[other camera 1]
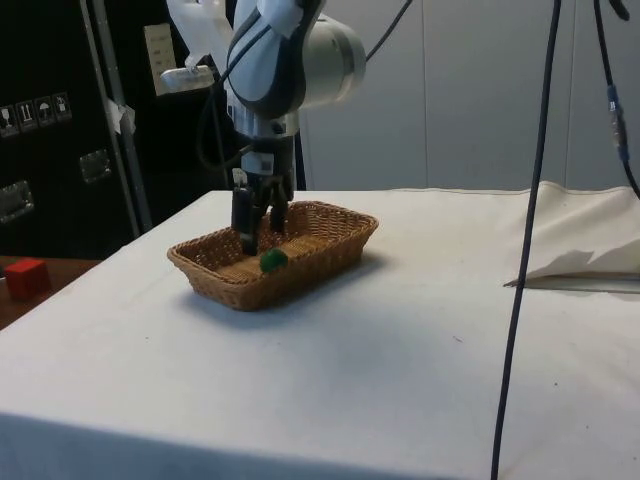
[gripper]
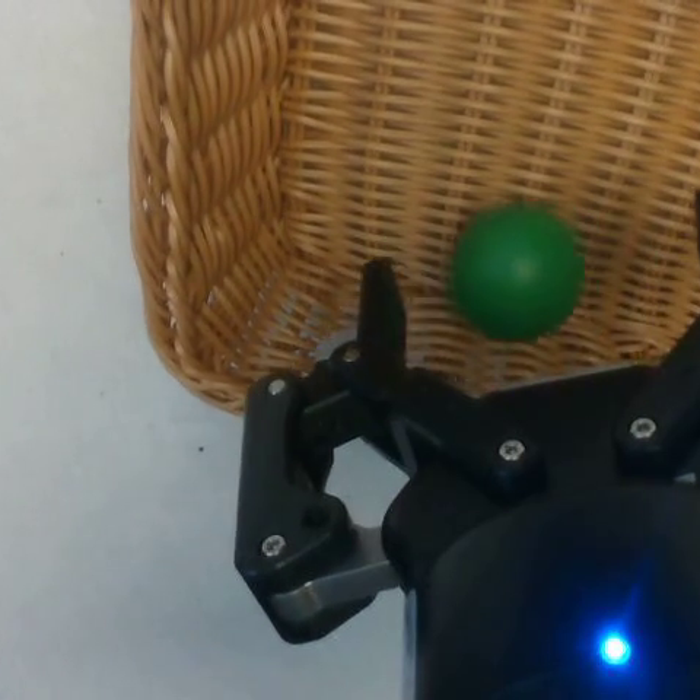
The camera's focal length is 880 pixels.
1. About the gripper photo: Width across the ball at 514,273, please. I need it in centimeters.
4.3
